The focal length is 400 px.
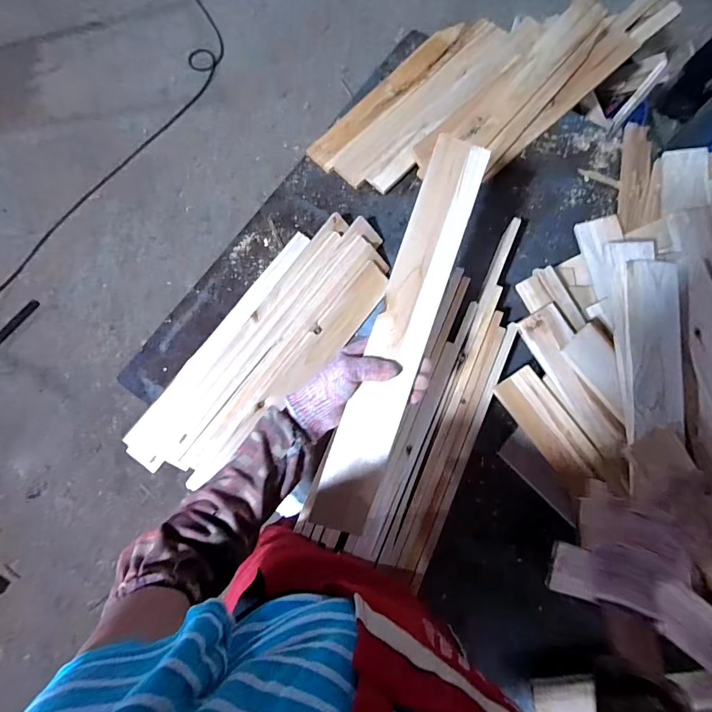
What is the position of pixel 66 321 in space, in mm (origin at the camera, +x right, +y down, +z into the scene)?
(-1063, -129, 1478)

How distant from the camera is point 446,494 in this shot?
63.2cm

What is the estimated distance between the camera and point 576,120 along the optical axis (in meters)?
0.83

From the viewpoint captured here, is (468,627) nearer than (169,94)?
Yes

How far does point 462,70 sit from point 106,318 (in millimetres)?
1357

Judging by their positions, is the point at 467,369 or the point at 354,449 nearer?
the point at 354,449

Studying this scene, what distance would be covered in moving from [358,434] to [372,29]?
187.4cm

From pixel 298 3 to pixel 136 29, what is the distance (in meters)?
0.68

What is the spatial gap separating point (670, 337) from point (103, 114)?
2033 millimetres

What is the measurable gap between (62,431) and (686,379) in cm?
174.8

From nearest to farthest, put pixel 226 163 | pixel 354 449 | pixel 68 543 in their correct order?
pixel 354 449 < pixel 68 543 < pixel 226 163

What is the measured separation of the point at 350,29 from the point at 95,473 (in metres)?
1.96

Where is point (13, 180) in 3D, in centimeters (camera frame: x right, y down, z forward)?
(-135.7, -69.4, 159.1)

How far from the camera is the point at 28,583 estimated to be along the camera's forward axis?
4.240ft

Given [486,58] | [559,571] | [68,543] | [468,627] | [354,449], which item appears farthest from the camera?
[68,543]

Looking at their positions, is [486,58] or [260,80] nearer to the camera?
[486,58]

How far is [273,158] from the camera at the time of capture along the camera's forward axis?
1572mm

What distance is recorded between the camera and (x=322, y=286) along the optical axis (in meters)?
0.73

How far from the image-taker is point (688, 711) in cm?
37.5

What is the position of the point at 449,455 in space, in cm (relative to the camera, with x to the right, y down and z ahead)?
(14.9, 16.0, 64.4)

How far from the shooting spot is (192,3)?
171.0 cm

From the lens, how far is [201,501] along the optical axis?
40.6cm

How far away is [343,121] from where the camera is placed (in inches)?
33.48
